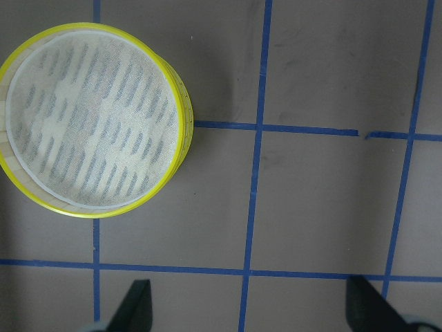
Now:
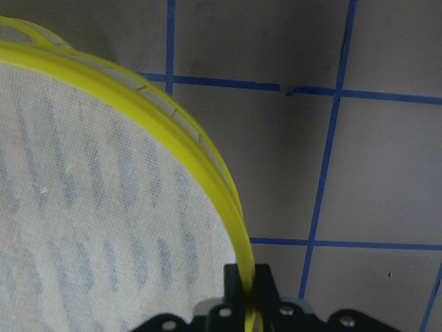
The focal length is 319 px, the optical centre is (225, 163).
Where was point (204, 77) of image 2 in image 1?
[290, 125]
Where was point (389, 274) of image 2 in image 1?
out of view
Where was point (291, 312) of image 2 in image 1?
on the gripper
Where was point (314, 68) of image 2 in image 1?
[389, 115]
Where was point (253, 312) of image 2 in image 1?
moved
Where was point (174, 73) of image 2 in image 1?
[263, 122]
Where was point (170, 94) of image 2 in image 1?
[259, 141]
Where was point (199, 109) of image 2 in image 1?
[285, 153]
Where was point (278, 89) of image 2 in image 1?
[357, 134]
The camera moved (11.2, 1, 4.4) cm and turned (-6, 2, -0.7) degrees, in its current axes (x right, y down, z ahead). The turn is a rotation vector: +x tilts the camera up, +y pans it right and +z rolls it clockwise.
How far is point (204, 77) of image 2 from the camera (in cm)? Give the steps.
Match in image 1: (290, 125)
Lens distortion: small
Corrected for the turn = (290, 125) rotated by (6, -2, 0.7) degrees = (280, 92)
Shift in x = 280 - 204 = 76 px
Pixels from centre = 280 - 225 = 55 px
Depth = (focal length · move right - pixels from centre · move ahead) / shift = (319 · 11.2 - 55 · 4.4) / 76 = (3572.8 - 242) / 76 = 3330.8 / 76 = 43.8 cm
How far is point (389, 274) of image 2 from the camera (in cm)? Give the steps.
Match in image 1: out of view, so can't triangulate
Estimated depth ≈ 54.1 cm
